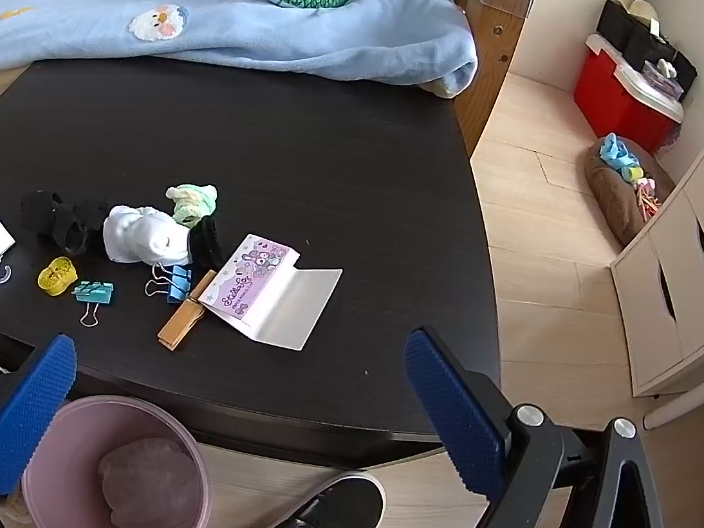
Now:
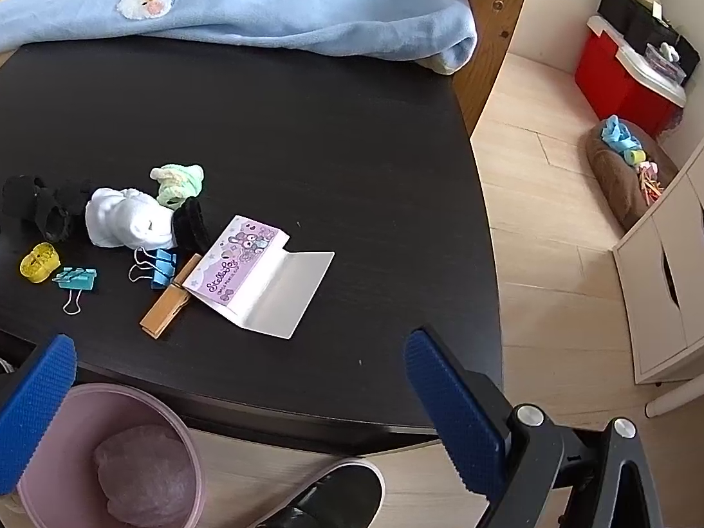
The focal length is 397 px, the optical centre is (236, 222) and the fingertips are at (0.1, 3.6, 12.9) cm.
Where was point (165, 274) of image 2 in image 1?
[180, 289]
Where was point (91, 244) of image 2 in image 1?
[108, 259]
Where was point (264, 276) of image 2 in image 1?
[275, 292]
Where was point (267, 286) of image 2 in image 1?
[278, 301]
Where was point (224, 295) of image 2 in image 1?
[238, 309]
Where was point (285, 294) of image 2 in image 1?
[295, 309]
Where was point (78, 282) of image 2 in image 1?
[95, 295]
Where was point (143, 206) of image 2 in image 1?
[161, 224]
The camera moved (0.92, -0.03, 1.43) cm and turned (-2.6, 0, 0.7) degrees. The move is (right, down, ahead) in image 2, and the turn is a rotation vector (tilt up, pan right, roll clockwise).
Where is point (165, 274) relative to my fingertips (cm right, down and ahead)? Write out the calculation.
Same point in image 1: (180, 289)
Lens distortion: too large to triangulate
Depth ~ 25.4 cm
Right of the camera ~ -4.7 cm
Down from the camera ~ 3.4 cm
Offset = (right, down, depth) - fingertips = (-4.7, 3.4, 25.4) - (0.1, 3.6, 12.9) = (-4.8, -0.2, 12.5) cm
Between the fingers? no
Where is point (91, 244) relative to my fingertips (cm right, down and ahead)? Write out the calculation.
Same point in image 1: (108, 259)
Lens distortion: too large to triangulate
Depth ~ 28.0 cm
Right of the camera ~ -10.8 cm
Down from the camera ~ 1.7 cm
Offset = (right, down, depth) - fingertips = (-10.8, 1.7, 28.0) - (0.1, 3.6, 12.9) = (-10.9, -1.9, 15.1) cm
Between the fingers? no
